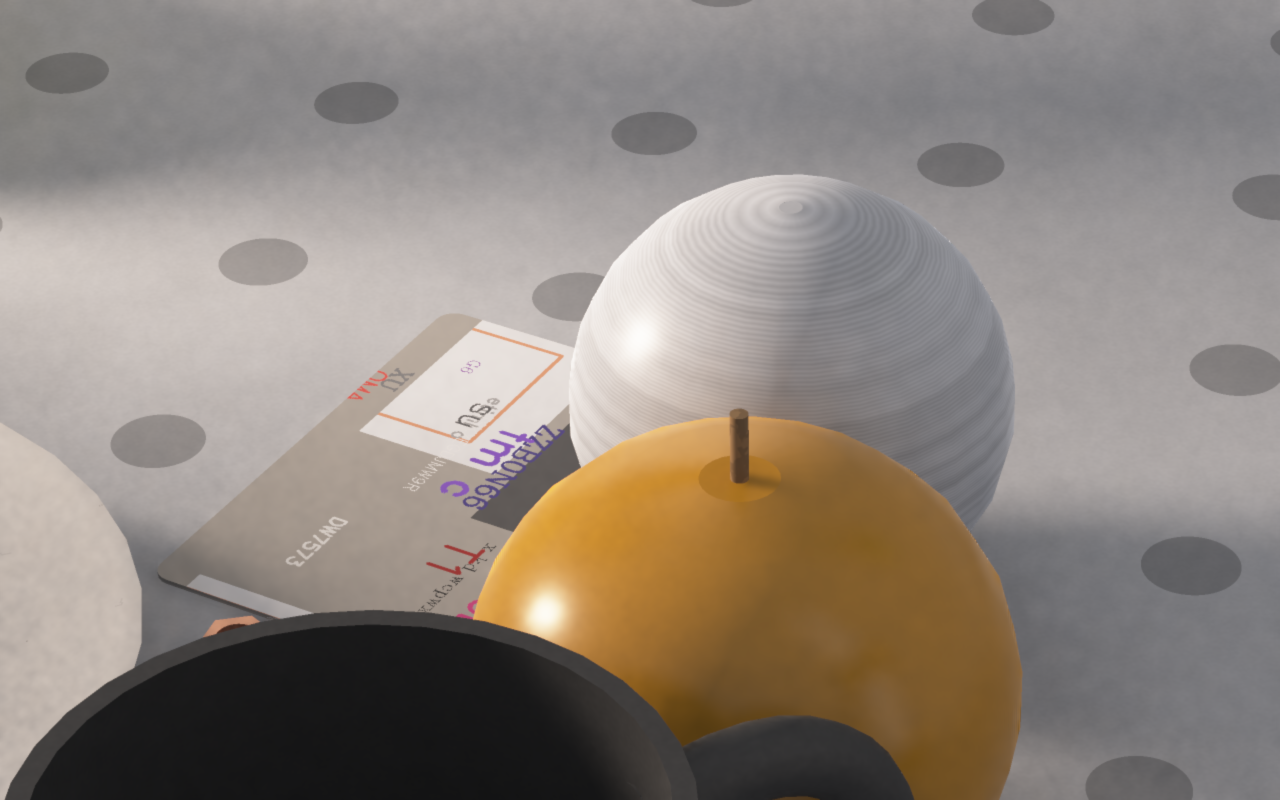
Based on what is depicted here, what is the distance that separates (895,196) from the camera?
0.766 m

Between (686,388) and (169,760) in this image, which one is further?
(686,388)

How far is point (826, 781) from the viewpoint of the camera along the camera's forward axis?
0.535 meters

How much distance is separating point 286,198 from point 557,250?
5.2 centimetres

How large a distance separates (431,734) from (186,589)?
13.6 centimetres

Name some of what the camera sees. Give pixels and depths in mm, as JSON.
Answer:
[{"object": "card", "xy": [397, 484], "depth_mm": 695}]

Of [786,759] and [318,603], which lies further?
[318,603]

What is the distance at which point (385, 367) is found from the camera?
0.723 m

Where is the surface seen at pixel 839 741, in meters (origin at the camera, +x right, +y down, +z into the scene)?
(0.024, 0.042, 0.536)

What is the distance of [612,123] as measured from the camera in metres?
0.790

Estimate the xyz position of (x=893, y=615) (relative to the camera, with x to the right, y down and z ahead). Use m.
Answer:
(0.033, 0.028, 0.563)

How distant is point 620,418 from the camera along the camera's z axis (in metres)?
0.633

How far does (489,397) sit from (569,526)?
14.1cm

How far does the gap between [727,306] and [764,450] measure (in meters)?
0.050

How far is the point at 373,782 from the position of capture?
0.551 meters

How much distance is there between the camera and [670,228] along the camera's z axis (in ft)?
2.105

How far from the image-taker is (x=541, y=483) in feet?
2.278

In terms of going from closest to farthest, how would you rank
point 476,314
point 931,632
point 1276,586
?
point 931,632
point 1276,586
point 476,314
